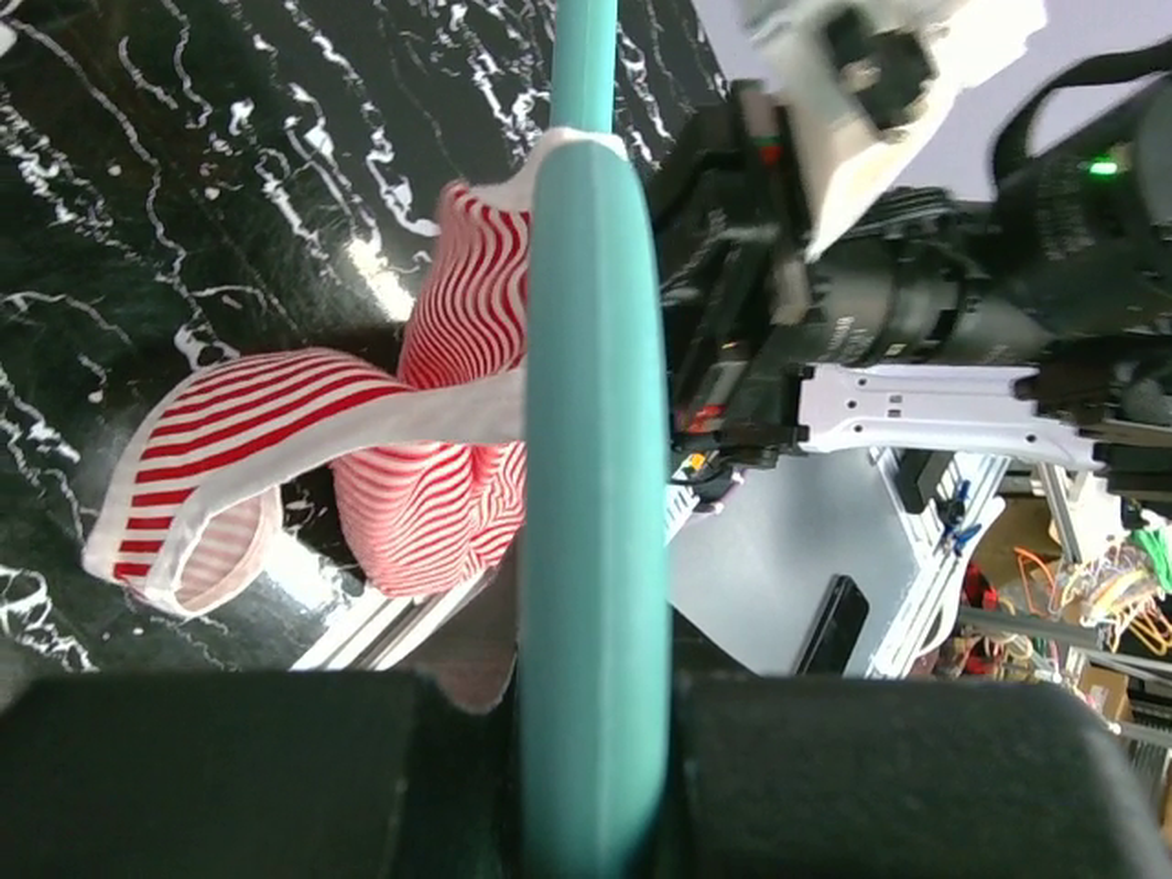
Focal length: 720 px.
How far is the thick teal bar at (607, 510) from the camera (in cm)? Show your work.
True size ≈ 1.2 cm
Endpoints: (528, 510), (663, 510)
Size in the image = 663 - 528 = 135 px
Distance from the camera = focal length · true size / size in the image = 720 · 1.2 / 135 = 6.4 cm
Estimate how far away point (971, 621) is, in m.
2.01
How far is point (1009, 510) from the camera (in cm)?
269.4
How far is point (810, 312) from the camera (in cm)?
21.6
